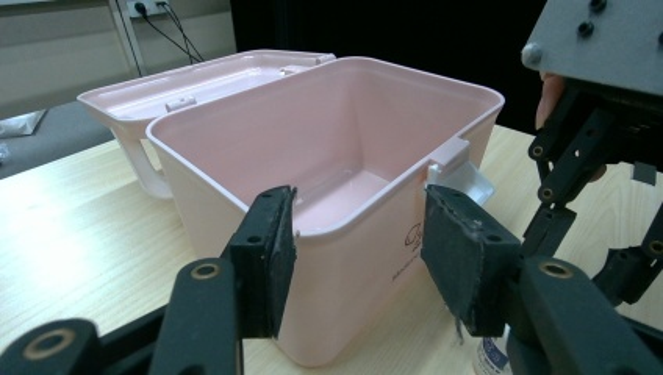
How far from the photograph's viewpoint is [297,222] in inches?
12.77

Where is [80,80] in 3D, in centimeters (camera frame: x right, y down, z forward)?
(-101.9, -43.6, 136.8)

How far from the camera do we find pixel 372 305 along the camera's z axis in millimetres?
230

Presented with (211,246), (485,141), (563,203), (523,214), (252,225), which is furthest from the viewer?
(523,214)

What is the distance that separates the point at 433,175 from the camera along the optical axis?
0.594 feet

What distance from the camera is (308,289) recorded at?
162 millimetres

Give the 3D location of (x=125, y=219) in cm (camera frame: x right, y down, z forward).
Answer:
(-20.1, 3.1, 33.0)

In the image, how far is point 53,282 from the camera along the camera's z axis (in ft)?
0.888

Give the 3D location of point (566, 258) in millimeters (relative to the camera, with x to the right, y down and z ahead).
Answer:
(207, 62, 296)

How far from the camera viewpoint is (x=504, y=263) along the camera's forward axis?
7.0 centimetres

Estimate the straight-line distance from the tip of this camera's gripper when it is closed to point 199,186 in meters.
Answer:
0.105

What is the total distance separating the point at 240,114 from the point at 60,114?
2.268m

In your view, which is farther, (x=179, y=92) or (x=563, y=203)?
(x=179, y=92)

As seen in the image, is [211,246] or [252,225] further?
[211,246]

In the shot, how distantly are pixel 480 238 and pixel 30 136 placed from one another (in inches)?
91.28

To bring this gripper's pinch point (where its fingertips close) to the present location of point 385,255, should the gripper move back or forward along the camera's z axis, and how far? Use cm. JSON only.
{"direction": "forward", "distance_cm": 8.6}

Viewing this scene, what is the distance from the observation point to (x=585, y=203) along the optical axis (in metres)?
0.357

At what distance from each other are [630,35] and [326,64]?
244 mm

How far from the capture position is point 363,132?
0.375m

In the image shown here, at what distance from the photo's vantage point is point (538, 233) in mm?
172

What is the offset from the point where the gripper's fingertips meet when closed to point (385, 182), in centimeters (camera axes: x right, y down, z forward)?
(5.1, -1.4, 26.8)

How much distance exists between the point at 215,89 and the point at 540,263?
0.377 metres

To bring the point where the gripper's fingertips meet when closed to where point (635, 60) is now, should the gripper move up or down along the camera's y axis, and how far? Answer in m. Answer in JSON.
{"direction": "up", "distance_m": 0.044}

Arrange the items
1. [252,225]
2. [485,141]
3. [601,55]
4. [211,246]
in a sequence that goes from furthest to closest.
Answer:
[485,141], [211,246], [601,55], [252,225]

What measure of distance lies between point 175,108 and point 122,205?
17.2 cm

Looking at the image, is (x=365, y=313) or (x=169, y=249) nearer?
(x=365, y=313)

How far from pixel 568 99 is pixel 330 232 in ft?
0.429
